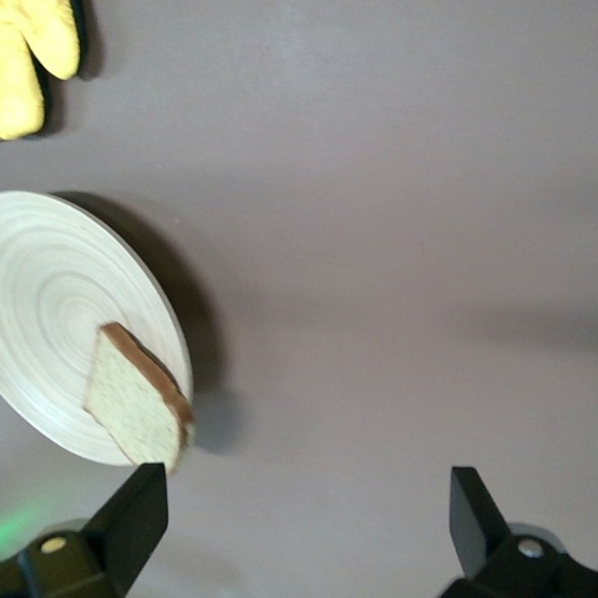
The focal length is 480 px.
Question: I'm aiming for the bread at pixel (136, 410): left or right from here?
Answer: left

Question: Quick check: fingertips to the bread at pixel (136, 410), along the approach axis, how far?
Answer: 11.4 in

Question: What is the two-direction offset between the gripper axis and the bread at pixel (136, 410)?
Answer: 7.3 in left and 3.1 in down

